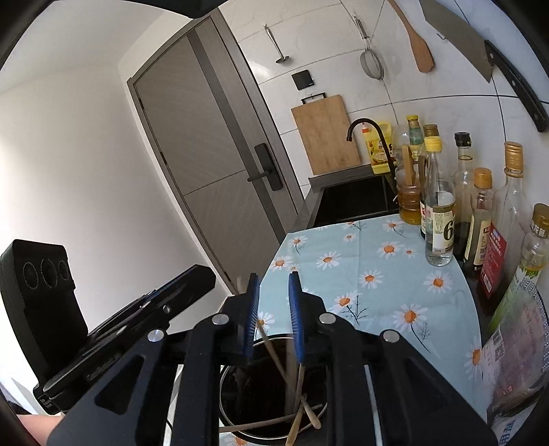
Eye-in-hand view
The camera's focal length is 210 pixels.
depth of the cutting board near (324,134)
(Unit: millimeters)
926 millimeters
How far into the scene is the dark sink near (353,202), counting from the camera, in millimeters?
977 millimeters
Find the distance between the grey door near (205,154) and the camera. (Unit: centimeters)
123.8 centimeters
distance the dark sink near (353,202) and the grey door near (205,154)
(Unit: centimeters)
92.8 centimeters
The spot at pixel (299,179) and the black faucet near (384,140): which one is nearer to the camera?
the black faucet near (384,140)
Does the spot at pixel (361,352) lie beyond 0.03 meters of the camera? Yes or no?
yes
